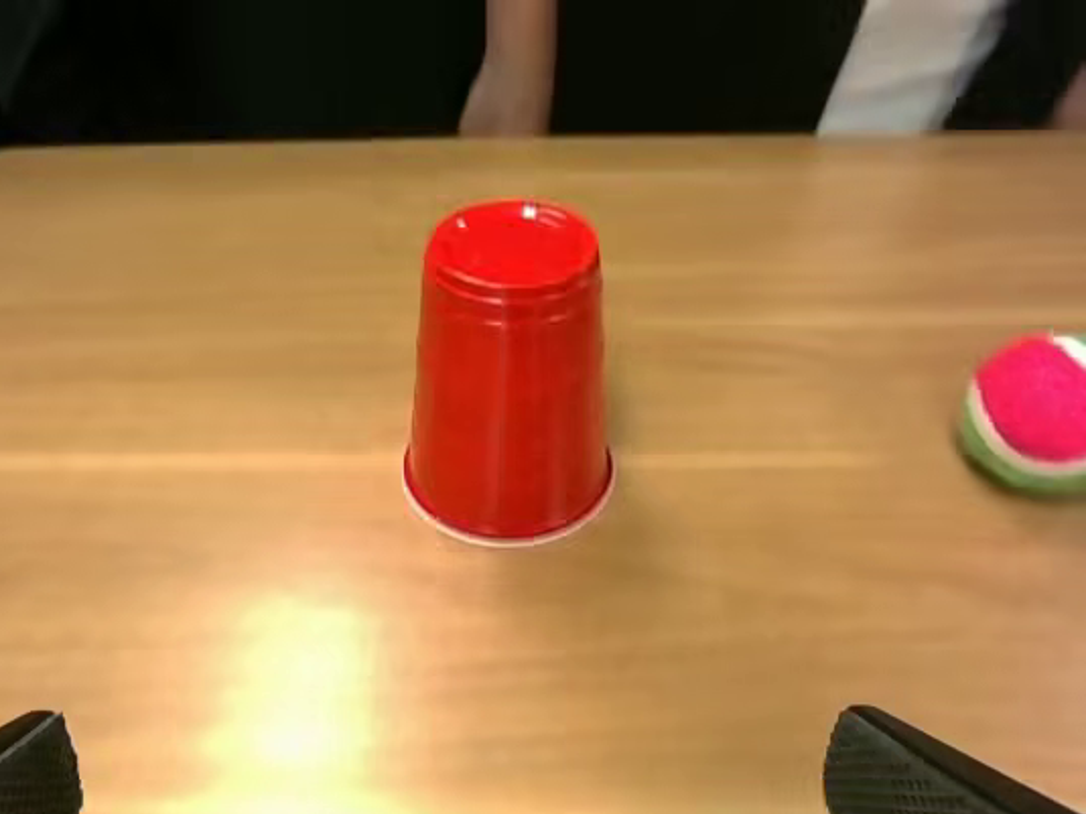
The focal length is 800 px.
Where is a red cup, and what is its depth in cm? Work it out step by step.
Location: (506, 457)
Endpoints: (508, 201), (508, 543)
Apparent size = 543 - 201 = 342 px
Physical size ≈ 13.4 cm
Distance = focal length × physical size / apparent size = 800 × 13.4 / 342 = 31.3 cm
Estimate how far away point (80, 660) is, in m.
0.300
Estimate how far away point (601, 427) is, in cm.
33.0
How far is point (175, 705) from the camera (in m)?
0.285
